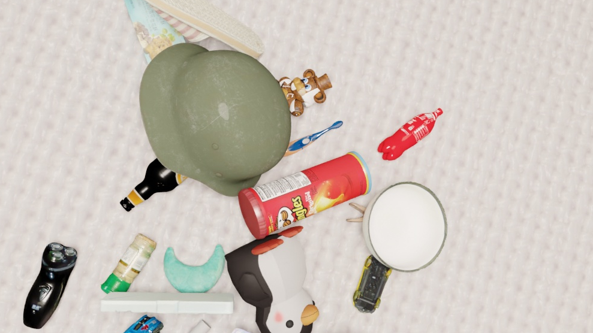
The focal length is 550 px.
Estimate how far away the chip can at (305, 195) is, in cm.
92.8
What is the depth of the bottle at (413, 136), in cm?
100.4
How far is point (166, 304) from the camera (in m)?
0.855
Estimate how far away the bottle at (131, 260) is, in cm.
92.2
